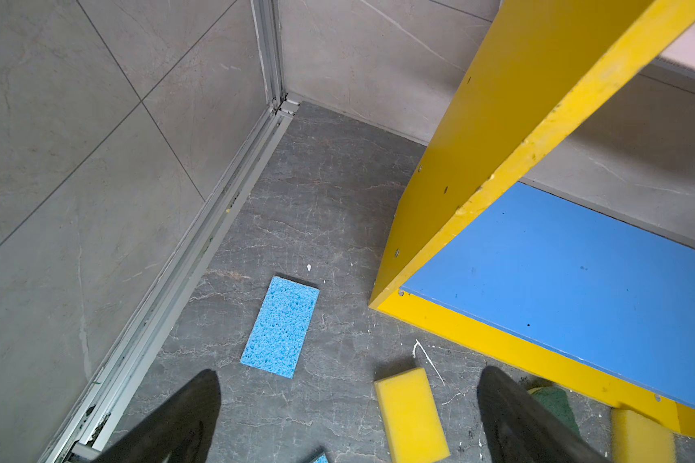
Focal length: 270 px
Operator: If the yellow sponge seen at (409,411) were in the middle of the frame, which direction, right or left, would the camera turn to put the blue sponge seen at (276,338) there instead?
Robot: left
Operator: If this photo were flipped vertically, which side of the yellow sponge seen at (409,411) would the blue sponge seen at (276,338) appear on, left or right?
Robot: left
